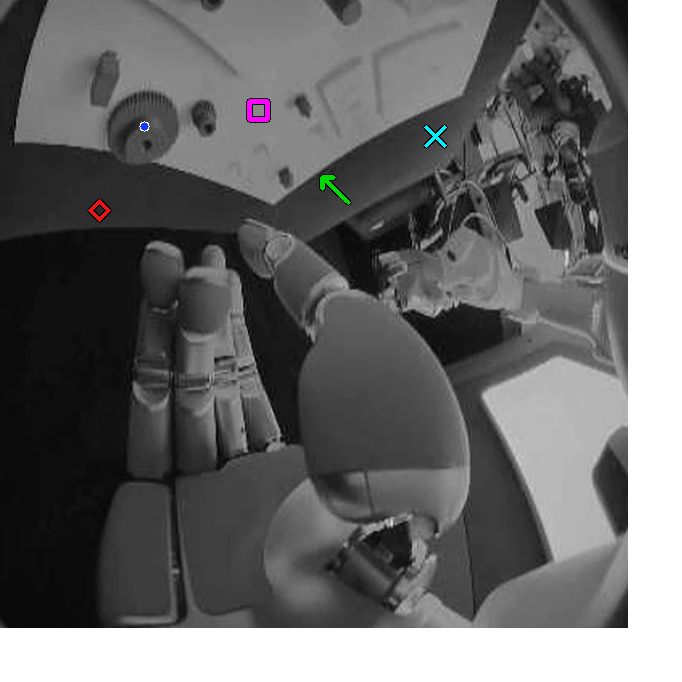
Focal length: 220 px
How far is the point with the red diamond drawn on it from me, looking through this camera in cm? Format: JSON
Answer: {"estimate_cm": 16.1}
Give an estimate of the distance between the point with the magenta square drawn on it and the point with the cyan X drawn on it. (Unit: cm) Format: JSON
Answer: {"estimate_cm": 40.7}
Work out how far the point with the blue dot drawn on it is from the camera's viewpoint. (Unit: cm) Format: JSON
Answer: {"estimate_cm": 10.4}
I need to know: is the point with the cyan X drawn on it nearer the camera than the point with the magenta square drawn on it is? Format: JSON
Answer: {"estimate": false}
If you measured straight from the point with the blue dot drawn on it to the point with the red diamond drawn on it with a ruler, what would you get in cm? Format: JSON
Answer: {"estimate_cm": 13.8}
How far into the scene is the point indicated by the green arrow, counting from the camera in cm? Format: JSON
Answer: {"estimate_cm": 40.7}
